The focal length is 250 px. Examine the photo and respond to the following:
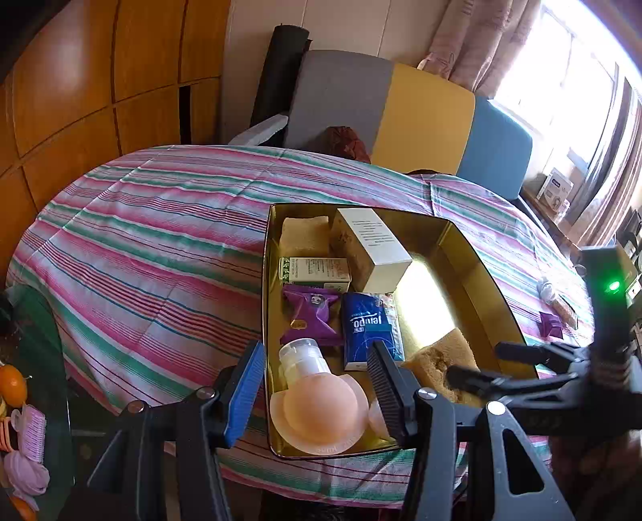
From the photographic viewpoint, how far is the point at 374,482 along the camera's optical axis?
0.499 ft

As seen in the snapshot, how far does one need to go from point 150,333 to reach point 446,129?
1121 millimetres

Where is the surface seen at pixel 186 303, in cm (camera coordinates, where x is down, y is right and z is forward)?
(2.5, -13.8, 23.9)

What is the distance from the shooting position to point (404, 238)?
1.158 ft

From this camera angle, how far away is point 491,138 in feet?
2.393

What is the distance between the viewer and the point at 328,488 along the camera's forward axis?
0.485 feet

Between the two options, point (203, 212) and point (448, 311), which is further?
point (203, 212)

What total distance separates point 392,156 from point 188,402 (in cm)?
105.4

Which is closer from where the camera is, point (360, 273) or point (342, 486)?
point (342, 486)

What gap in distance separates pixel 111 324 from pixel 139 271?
8.2 cm

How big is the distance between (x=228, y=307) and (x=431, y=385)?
0.209m

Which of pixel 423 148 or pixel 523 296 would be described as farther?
pixel 423 148

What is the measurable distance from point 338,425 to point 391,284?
0.164m

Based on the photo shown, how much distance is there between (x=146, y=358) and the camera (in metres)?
0.188

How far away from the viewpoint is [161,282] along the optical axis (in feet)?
0.821

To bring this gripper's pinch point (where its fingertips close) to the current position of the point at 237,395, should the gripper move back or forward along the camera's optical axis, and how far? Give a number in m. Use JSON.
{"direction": "back", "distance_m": 0.052}

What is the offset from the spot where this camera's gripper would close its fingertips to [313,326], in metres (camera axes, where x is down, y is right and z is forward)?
(0.006, -0.001, 0.080)

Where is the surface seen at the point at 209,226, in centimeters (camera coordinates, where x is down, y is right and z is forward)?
(-7.8, -15.2, 32.6)

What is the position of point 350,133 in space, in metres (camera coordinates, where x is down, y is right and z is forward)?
(-0.582, 0.138, 0.846)

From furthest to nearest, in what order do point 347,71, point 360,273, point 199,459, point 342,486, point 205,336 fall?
1. point 347,71
2. point 360,273
3. point 205,336
4. point 342,486
5. point 199,459

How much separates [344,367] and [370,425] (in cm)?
6.1

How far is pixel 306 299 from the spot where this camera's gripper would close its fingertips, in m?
0.092

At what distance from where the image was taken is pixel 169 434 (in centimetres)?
6.1

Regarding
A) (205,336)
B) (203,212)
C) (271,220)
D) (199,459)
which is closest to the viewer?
(199,459)

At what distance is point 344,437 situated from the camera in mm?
149

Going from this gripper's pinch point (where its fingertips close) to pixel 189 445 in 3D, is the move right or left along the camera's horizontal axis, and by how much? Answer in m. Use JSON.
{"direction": "left", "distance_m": 0.035}

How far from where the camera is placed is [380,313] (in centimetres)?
22.4
